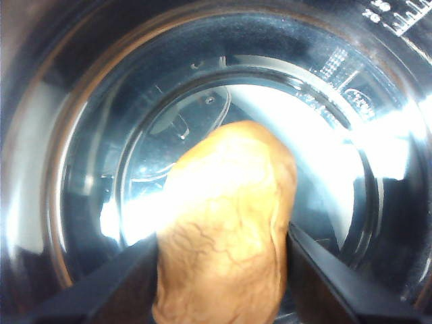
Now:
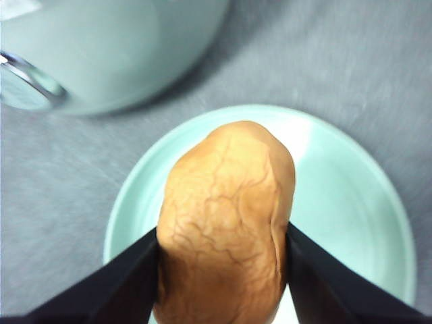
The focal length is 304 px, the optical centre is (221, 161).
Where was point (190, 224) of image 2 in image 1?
moved
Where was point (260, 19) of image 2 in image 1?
out of view
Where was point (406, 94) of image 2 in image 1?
out of view
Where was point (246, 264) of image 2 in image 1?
moved
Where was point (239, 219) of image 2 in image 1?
moved
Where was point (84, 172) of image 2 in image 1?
out of view
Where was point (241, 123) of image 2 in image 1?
moved
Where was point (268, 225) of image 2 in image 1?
moved
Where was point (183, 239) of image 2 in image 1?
moved
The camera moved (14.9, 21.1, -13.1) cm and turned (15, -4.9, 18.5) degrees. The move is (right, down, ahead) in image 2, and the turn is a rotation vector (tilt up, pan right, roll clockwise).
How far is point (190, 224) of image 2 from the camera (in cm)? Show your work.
Match in image 1: it moved, so can't triangulate
Depth by eye ~ 9.5 cm
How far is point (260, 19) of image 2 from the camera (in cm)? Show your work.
Match in image 1: out of view, so can't triangulate
Depth by eye ~ 28.2 cm
